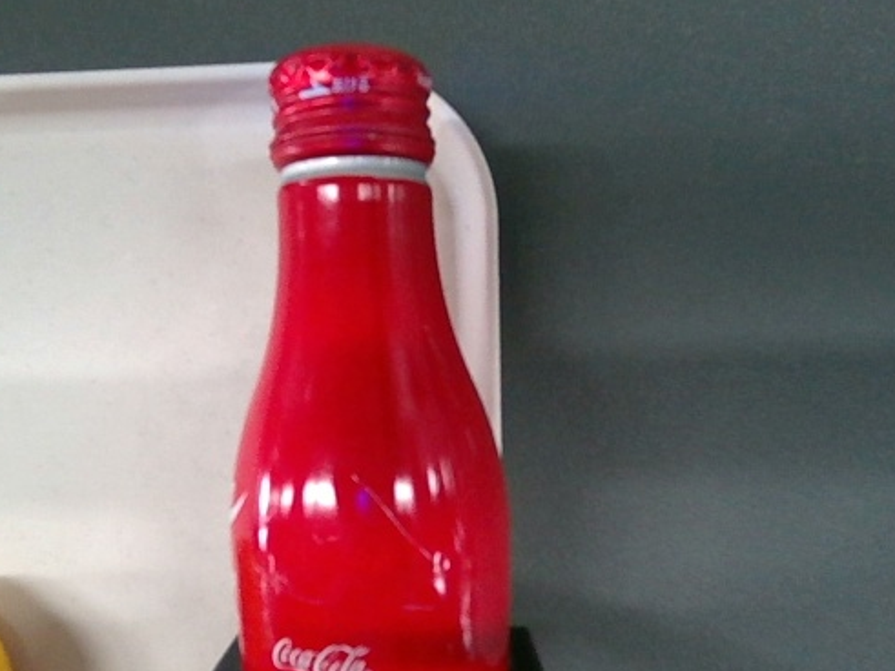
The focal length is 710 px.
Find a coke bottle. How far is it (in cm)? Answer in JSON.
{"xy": [369, 518], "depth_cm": 10.6}
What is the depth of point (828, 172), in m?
0.17
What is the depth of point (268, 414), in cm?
11.1
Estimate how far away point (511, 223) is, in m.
0.17
